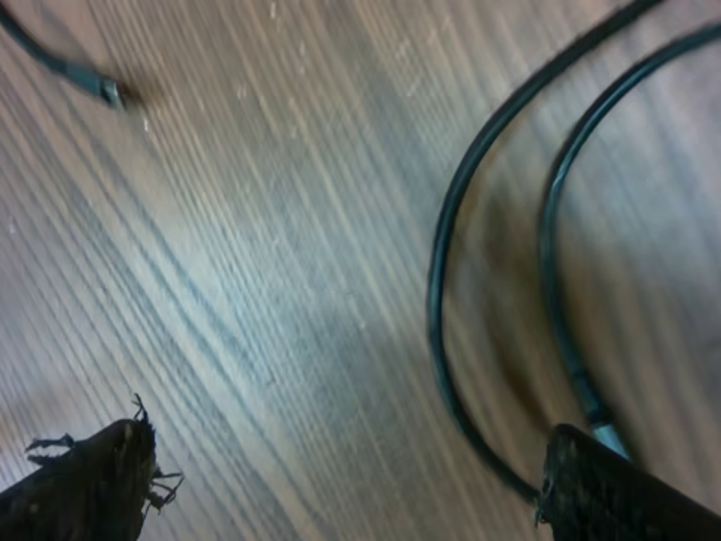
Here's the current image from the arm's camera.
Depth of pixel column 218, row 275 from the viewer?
18 cm
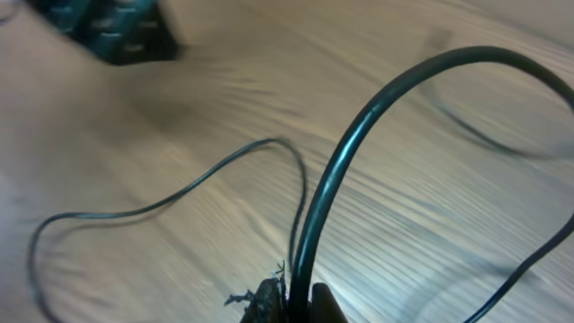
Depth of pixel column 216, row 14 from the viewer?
54 cm
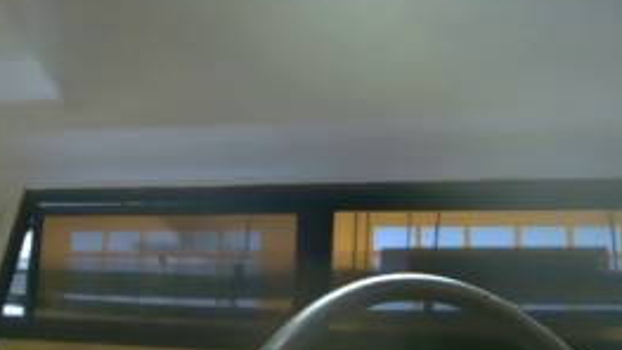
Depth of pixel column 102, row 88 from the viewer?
291 cm
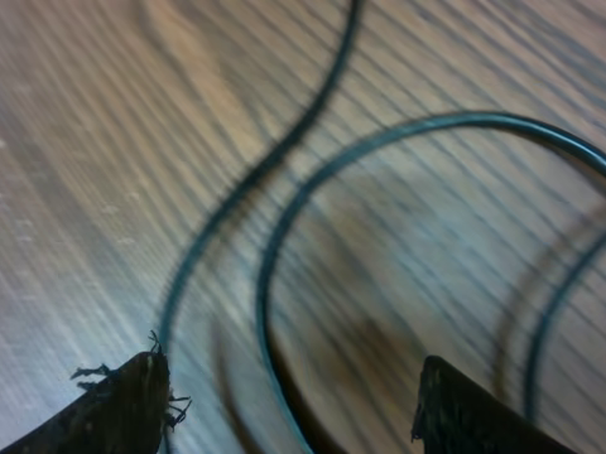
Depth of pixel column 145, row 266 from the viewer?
14 cm
